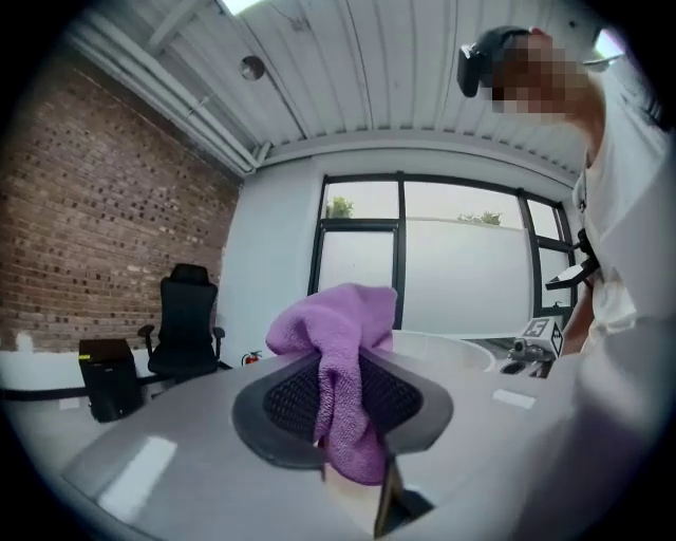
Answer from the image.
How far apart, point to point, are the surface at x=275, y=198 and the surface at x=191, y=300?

4.5 feet

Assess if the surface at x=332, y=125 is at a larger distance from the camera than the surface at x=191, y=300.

yes

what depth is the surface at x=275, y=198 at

5.6 feet

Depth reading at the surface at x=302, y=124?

4.6 feet

